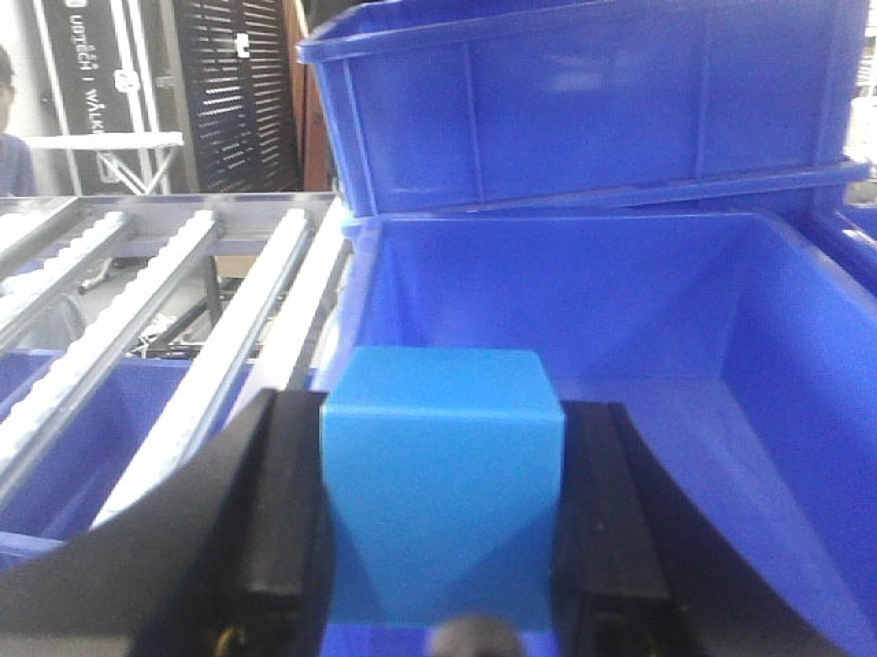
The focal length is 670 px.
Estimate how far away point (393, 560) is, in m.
0.10
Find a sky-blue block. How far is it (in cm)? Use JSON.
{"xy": [443, 438], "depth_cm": 9.7}
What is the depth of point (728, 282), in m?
0.59
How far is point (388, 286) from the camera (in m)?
0.57
